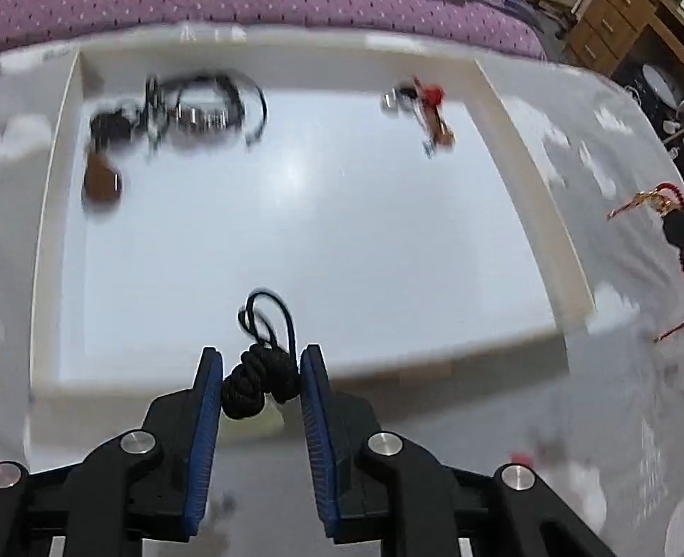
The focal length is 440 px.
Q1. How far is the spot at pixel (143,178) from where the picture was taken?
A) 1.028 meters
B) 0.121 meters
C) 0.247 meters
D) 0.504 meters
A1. C

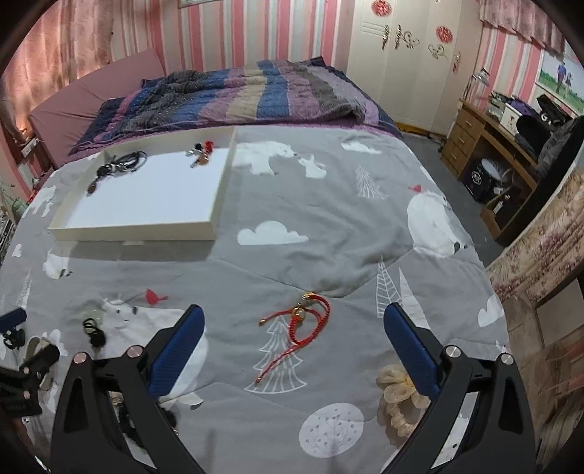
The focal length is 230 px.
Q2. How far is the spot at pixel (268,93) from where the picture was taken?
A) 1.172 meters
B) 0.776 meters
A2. A

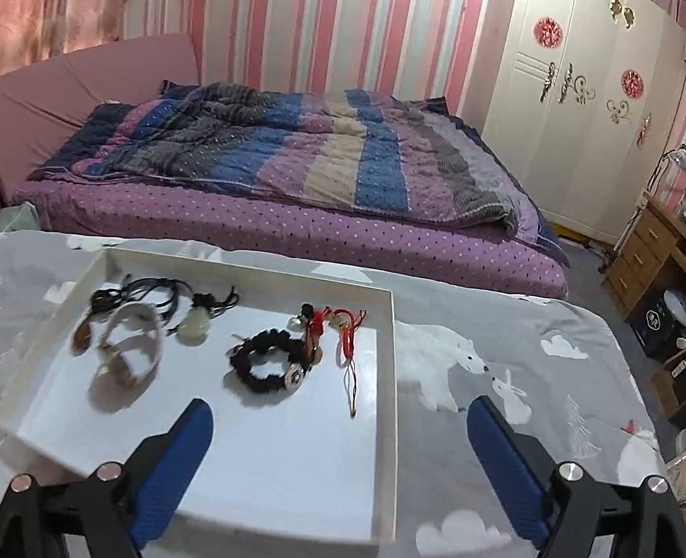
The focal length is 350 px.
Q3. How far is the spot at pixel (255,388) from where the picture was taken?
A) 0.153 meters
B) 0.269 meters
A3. B

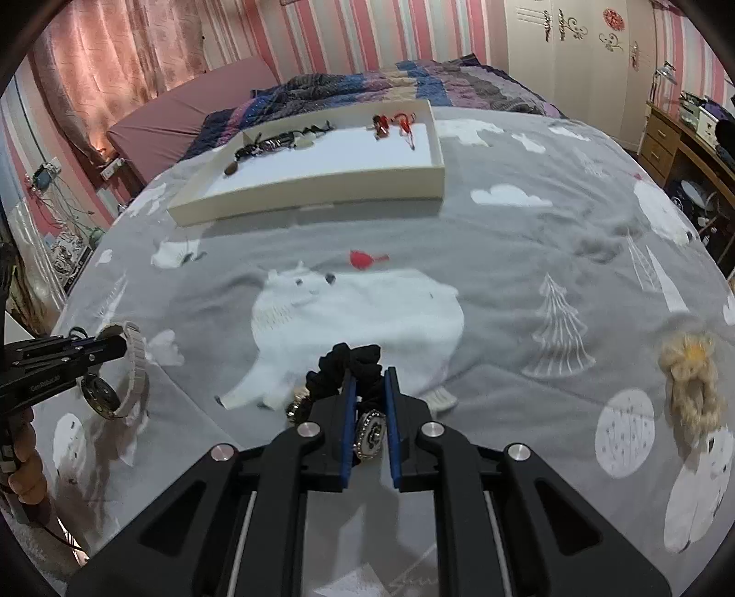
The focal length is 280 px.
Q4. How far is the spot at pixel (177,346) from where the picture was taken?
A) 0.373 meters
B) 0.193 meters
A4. B

